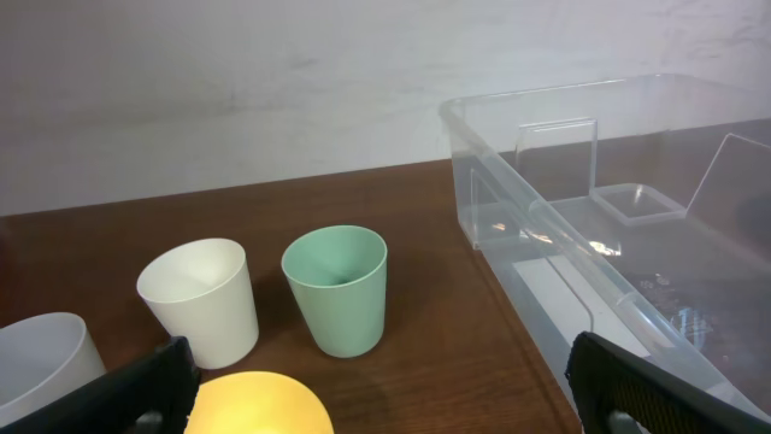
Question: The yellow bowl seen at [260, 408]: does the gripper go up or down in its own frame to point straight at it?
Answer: Move the gripper down.

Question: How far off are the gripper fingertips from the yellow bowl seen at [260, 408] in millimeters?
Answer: 197 millimeters in a straight line.

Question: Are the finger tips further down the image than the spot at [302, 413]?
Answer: No.

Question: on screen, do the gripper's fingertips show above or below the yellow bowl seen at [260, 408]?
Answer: In the picture, the gripper's fingertips are above the yellow bowl seen at [260, 408].

